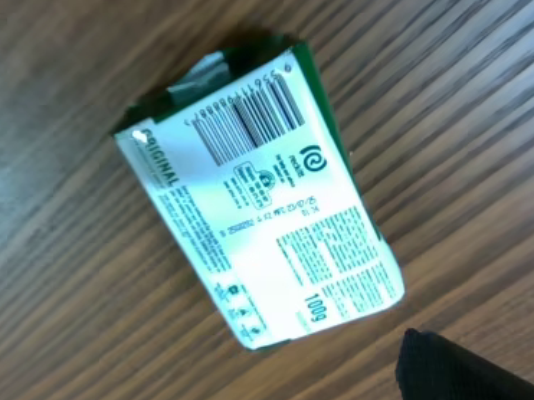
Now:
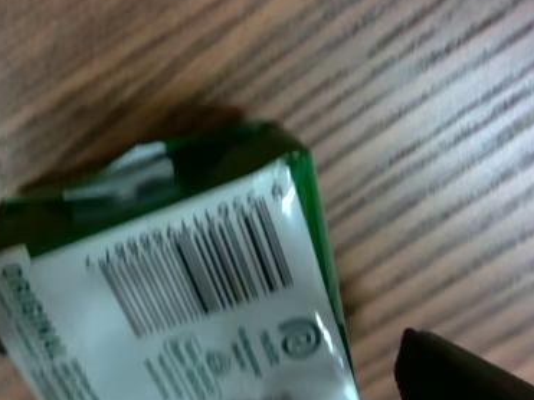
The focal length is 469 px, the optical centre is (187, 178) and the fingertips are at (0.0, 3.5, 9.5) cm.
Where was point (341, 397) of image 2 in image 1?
[348, 197]
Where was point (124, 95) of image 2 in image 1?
[194, 31]
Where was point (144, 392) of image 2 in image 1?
[226, 203]
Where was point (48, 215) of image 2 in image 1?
[159, 103]
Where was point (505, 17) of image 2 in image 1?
out of view
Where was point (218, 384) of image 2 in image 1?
[269, 194]
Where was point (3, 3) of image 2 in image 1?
out of view
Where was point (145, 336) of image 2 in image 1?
[222, 164]
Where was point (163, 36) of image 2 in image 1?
out of view
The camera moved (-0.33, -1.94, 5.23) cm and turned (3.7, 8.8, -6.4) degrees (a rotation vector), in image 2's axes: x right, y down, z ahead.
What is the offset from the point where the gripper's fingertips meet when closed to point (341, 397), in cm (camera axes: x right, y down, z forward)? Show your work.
Match in image 1: (348, 197)
Lens distortion: small
With the camera's turn undone = (348, 197) rotated by (-3.7, -8.8, 6.4) degrees = (267, 239)
Disparity in y = 239 - 397 = -158 px
Pixels from centre = 239 - 178 = 61 px
Depth = (focal length * move down - pixels from centre * move ahead) / disparity = (469 * (-1.94) - 61 * 5.23) / (-158) = (-909.86 - 319.03) / (-158) = -1228.89 / (-158) = 7.8 cm
Right of the camera = (x - centre x) * depth / focal length = (341 - 187) * 7.8 / 469 = 2.6 cm
Down from the camera = (y - centre y) * depth / focal length = (397 - 178) * 7.8 / 469 = 3.6 cm
From the fingertips = (right, down, depth) - fingertips = (2.6, 3.6, 7.8) - (0.0, 3.5, 9.5) = (2.6, 0.1, -1.7) cm
If I closed now, would that point be between the fingertips? maybe
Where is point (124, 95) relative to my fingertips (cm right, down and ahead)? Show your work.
Match in image 1: (194, 31)
Lens distortion: small
With the camera's turn undone = (194, 31) rotated by (-3.7, -8.8, 6.4) degrees = (137, 60)
Disparity in y = 60 - 95 = -35 px
Pixels from centre = 60 - 178 = -118 px
Depth = (focal length * move down - pixels from centre * move ahead) / disparity = (469 * (-1.94) - (-118) * 5.23) / (-35) = (-909.86 - (-617.14)) / (-35) = -292.72 / (-35) = 8.4 cm
Right of the camera = (x - centre x) * depth / focal length = (124 - 187) * 8.4 / 469 = -1.1 cm
Down from the camera = (y - centre y) * depth / focal length = (95 - 178) * 8.4 / 469 = -1.5 cm
From the fingertips = (right, down, depth) - fingertips = (-1.1, -1.5, 8.4) - (0.0, 3.5, 9.5) = (-1.1, -5.0, -1.1) cm
If I closed now, would that point be between the fingertips? no
